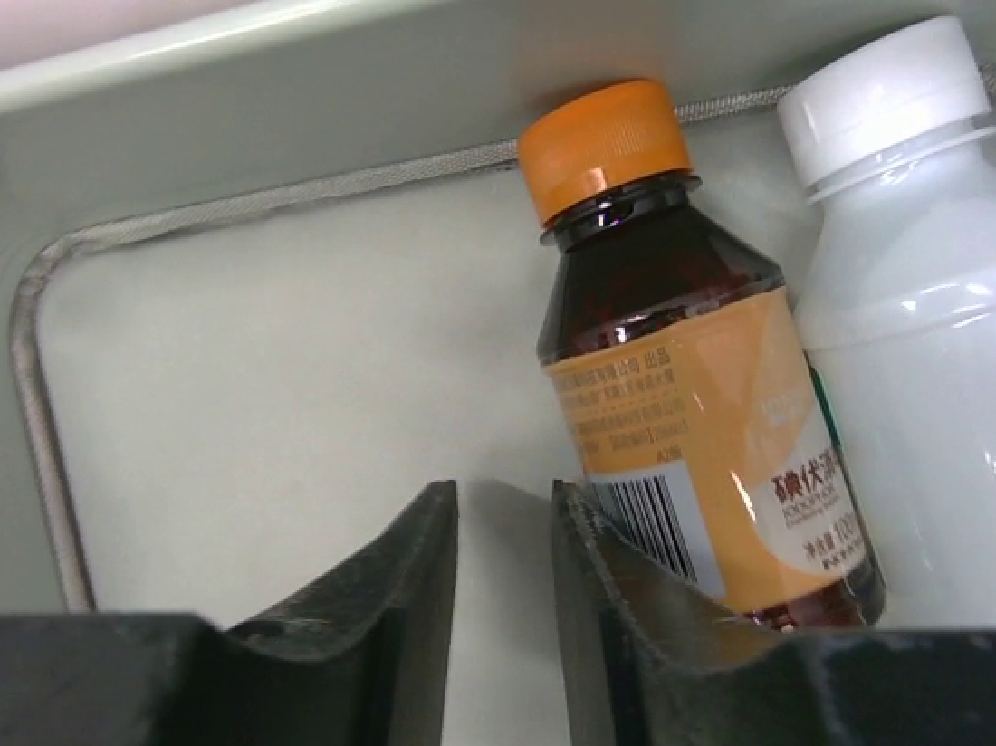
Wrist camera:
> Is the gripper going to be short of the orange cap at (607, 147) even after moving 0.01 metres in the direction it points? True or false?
True.
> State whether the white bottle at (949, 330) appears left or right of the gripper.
Right.
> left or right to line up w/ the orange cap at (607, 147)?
Right.
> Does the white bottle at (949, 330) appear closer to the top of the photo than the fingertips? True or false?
True.
